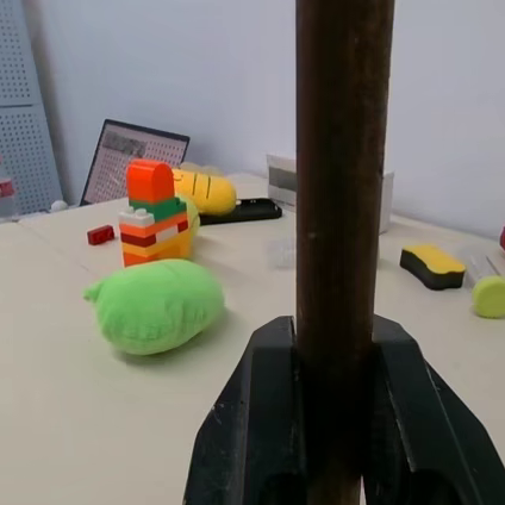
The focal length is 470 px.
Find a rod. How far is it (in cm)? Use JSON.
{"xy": [343, 35], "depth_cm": 6.1}
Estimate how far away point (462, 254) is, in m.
0.54
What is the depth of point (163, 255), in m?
0.46
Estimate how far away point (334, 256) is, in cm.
7.0
